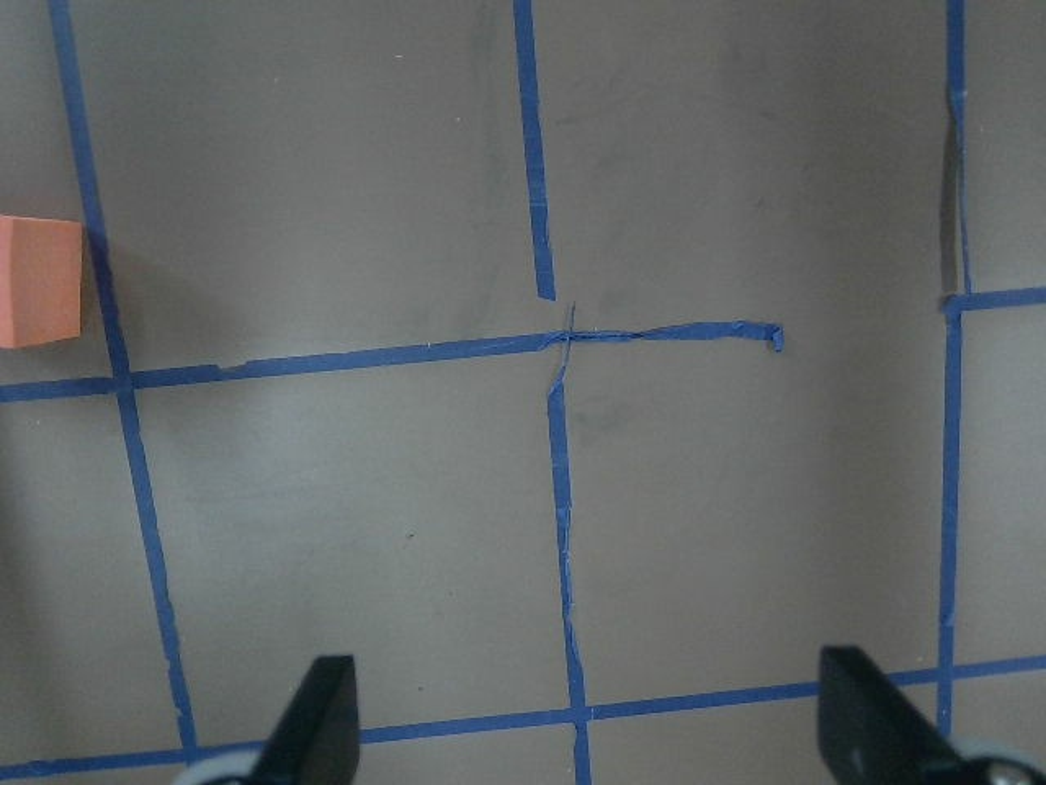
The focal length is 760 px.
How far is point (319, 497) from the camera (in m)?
0.446
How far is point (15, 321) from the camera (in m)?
0.363
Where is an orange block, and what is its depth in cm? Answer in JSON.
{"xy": [41, 252], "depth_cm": 37.8}
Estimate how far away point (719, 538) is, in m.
0.462
